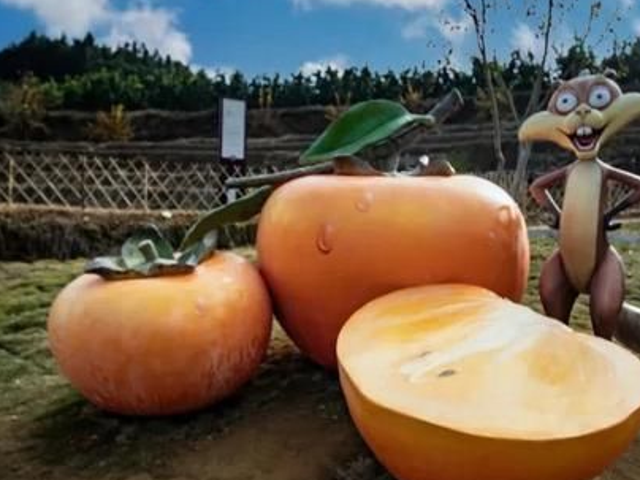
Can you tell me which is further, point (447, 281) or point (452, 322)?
point (447, 281)

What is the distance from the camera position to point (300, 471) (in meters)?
2.42

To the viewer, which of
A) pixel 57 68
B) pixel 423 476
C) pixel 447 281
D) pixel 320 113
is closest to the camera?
pixel 423 476

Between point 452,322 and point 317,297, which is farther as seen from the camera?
point 317,297

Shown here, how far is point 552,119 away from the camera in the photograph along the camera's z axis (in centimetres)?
267

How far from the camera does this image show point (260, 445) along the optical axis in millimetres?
2644

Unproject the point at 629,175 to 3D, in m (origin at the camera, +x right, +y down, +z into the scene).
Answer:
(1.31, -0.28, 2.64)

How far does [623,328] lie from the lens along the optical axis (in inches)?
103

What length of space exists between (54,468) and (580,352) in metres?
2.16

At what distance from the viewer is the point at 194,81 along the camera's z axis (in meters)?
33.4

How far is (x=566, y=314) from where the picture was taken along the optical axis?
279cm

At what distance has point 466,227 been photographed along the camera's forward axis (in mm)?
2578

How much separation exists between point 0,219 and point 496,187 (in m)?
8.33

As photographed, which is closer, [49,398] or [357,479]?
[357,479]

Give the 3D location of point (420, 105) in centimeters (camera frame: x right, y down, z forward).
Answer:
(439, -585, 2785)

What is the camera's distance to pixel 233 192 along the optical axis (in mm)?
12534

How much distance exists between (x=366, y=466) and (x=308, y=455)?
31 cm

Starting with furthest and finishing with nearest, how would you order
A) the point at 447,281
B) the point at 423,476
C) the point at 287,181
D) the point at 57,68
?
the point at 57,68 > the point at 287,181 > the point at 447,281 > the point at 423,476

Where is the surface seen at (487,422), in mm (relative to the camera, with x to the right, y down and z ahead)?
(421, 459, 1593)

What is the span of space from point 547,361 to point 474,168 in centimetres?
2292

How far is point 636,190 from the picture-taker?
263 cm

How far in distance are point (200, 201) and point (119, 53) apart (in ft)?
101

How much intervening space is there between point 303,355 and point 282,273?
2.66 feet
